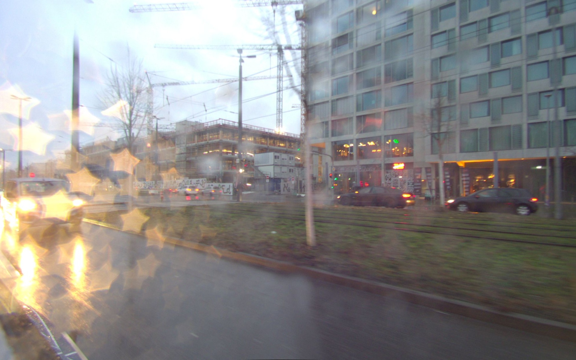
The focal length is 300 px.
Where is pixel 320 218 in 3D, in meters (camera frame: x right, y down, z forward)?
(1.47, 1.54, 12.01)

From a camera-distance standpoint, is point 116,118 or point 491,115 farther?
point 491,115

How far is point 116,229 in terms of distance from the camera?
9729 millimetres

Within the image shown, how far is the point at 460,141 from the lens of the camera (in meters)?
32.8

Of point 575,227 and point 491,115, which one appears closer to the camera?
point 575,227

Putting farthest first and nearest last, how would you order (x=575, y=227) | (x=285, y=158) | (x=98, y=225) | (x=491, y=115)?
(x=285, y=158) → (x=491, y=115) → (x=98, y=225) → (x=575, y=227)

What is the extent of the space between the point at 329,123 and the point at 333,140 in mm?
2837

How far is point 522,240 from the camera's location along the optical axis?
6922 mm

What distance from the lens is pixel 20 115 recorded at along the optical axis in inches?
1502

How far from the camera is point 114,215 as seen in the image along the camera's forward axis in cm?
1444

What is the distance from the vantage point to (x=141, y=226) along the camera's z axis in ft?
31.7

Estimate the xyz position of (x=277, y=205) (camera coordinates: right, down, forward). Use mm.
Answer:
(-430, 1764, 20891)

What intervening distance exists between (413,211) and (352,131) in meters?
28.4

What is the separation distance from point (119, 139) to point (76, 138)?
539cm

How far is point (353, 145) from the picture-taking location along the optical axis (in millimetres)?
43367

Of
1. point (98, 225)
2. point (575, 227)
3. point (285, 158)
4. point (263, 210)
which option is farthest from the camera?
point (285, 158)

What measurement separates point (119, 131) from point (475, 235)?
1438 cm

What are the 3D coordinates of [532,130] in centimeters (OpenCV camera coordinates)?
(2491, -468, 2989)

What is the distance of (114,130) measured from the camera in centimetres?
1347

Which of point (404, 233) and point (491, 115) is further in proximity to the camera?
point (491, 115)

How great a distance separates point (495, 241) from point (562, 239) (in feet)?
5.56

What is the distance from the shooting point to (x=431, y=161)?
34.4 m

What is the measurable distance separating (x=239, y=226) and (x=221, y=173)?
211 feet
